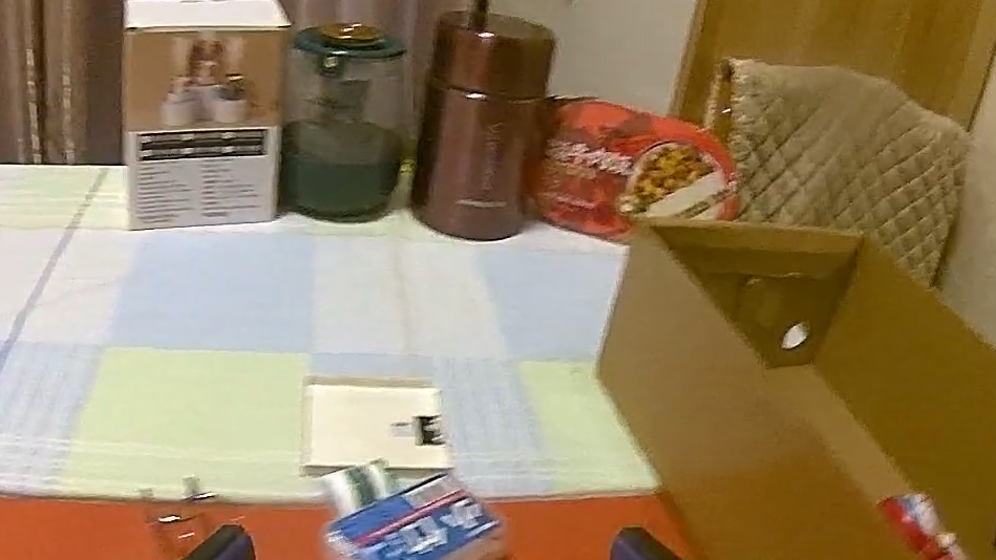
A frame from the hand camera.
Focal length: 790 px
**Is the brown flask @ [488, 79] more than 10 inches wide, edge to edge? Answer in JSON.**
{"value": false}

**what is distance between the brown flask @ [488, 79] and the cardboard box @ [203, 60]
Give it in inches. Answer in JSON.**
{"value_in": 9.3}

